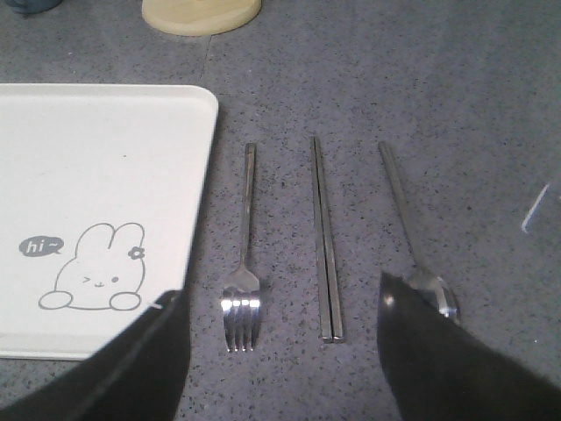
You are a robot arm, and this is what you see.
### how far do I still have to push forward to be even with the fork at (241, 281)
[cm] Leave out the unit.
15

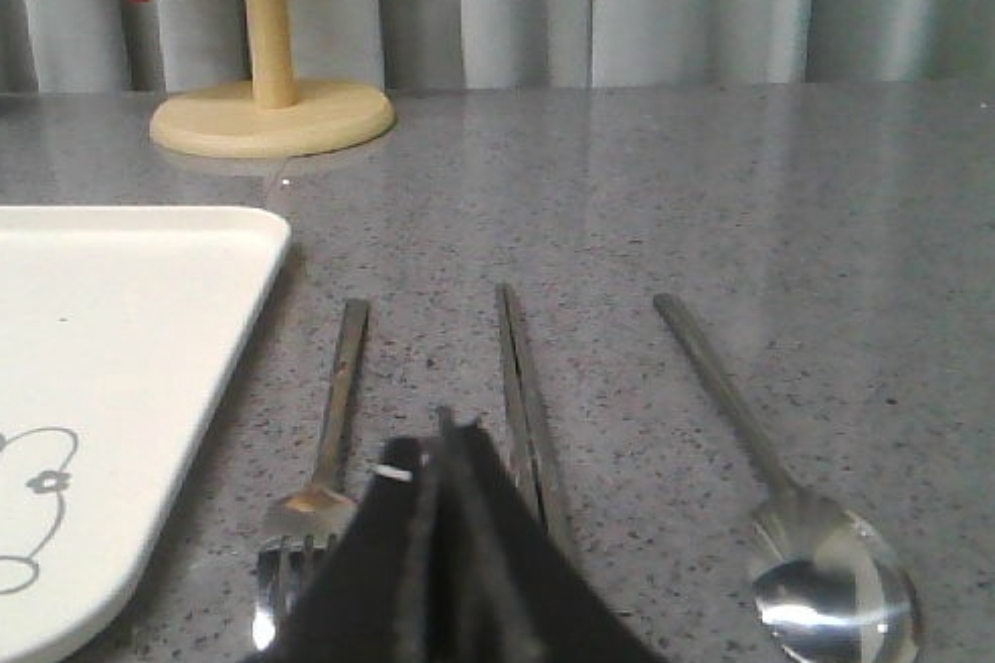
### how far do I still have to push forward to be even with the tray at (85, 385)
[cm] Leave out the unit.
19

